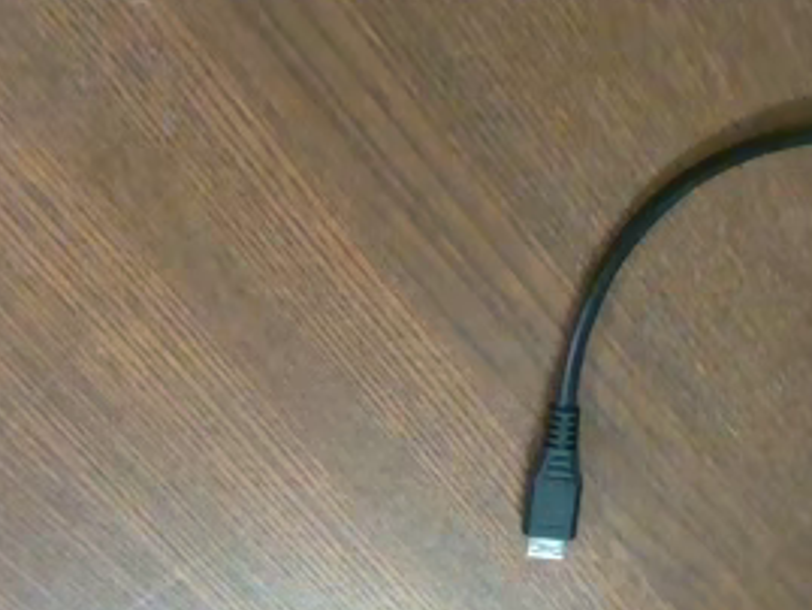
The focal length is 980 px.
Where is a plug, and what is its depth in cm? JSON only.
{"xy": [556, 472], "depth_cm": 27.8}
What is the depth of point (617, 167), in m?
0.260
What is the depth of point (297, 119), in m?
0.241
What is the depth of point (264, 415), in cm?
26.1
